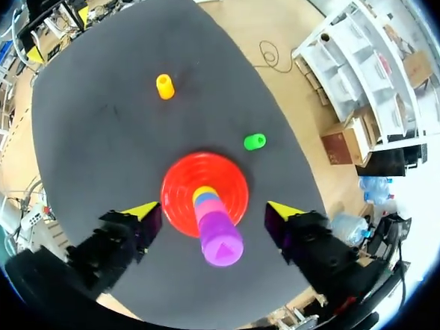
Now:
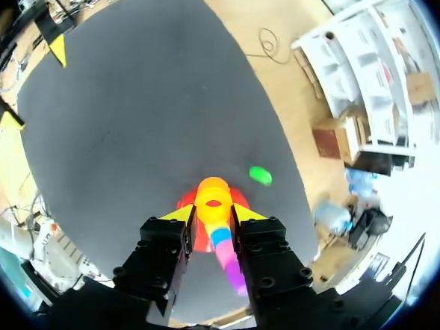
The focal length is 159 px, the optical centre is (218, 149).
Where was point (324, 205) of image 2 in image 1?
[339, 217]
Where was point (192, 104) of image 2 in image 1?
[183, 77]
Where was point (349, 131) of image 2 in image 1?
[357, 130]
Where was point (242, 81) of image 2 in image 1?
[230, 59]
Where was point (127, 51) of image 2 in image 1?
[131, 41]
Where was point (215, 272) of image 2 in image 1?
[208, 272]
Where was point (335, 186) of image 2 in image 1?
[349, 196]
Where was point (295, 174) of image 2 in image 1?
[297, 150]
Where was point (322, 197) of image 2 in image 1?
[336, 208]
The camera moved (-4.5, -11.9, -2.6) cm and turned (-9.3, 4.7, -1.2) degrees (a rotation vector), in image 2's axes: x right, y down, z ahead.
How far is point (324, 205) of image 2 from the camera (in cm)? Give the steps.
Same point in image 1: (339, 217)
Lens distortion: too large to triangulate
Depth by eye ≈ 137.7 cm
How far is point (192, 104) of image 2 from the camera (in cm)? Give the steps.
Same point in image 1: (183, 77)
Lens distortion: too large to triangulate
Depth by eye ≈ 30.8 cm
